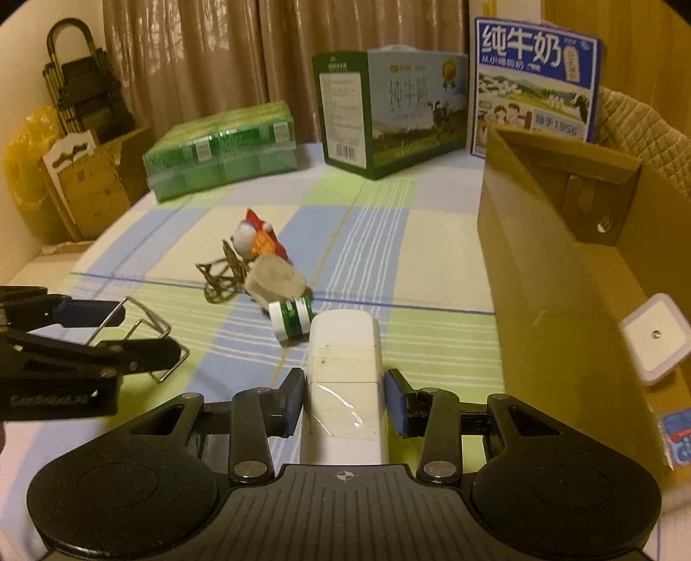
In this photo, of pixel (273, 206) and pixel (441, 426), the one closer to the camera is pixel (441, 426).
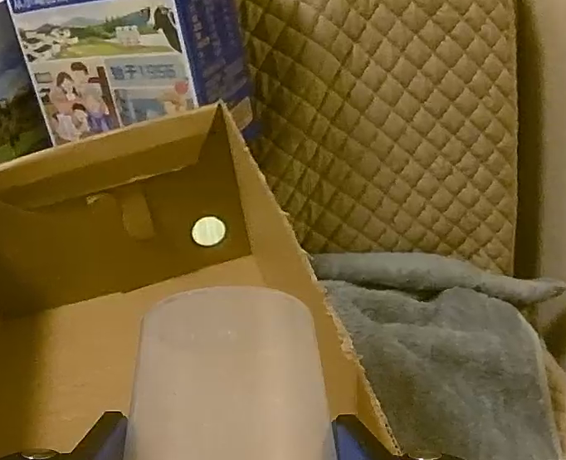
In this photo, of pixel (526, 194) and pixel (409, 222), the one closer to the camera is pixel (409, 222).
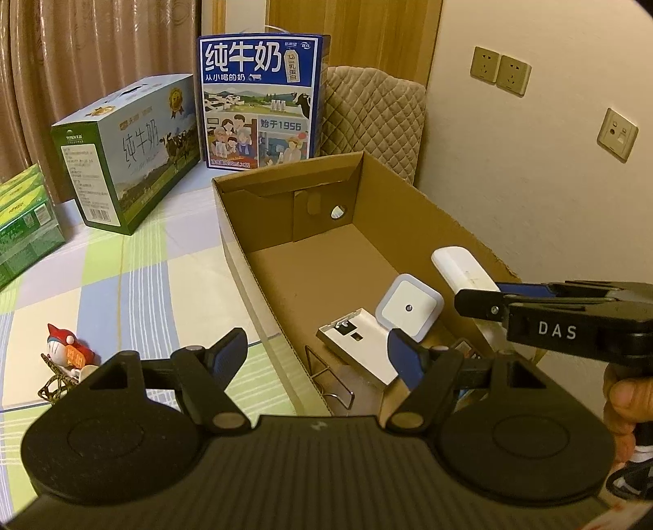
In this photo, of pixel (483, 122) and pixel (432, 193), the one closer to the camera is pixel (483, 122).
